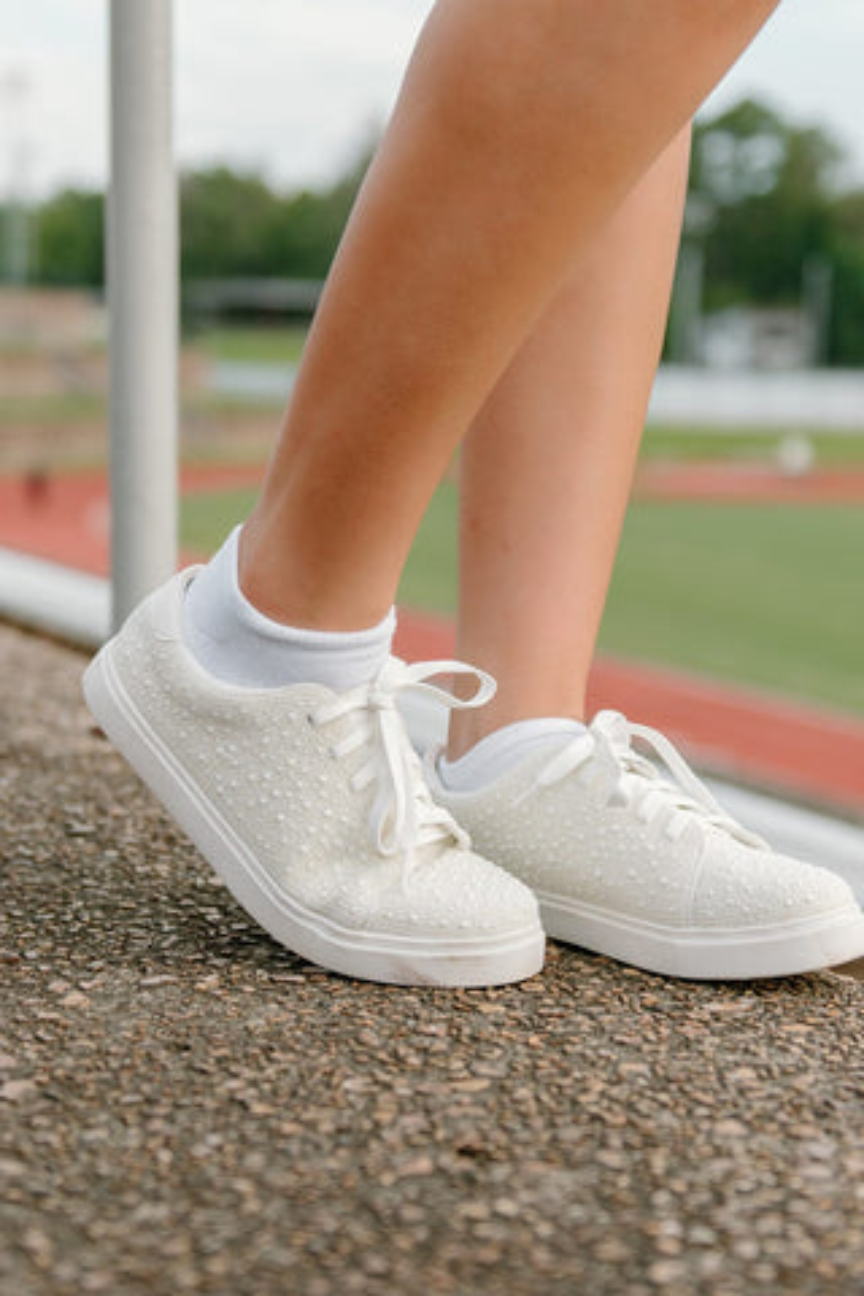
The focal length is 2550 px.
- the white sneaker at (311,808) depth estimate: 1196mm
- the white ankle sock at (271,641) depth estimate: 1192mm
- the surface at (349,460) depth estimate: 1147mm
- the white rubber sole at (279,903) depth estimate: 1198mm
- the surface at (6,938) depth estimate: 1216mm
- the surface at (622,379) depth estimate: 1272mm
